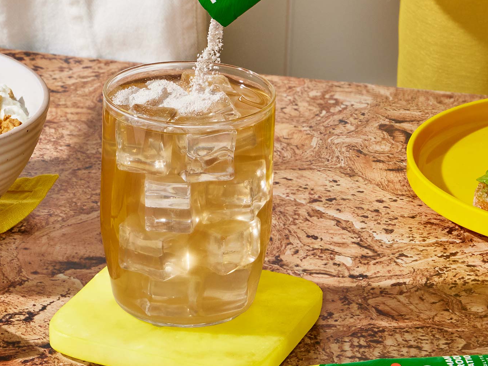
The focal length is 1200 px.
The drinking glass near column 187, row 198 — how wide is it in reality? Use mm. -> around 66 millimeters
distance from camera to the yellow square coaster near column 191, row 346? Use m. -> around 0.478 meters
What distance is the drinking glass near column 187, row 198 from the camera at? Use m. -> around 0.462 meters
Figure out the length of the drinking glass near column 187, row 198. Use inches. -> around 4.1 inches
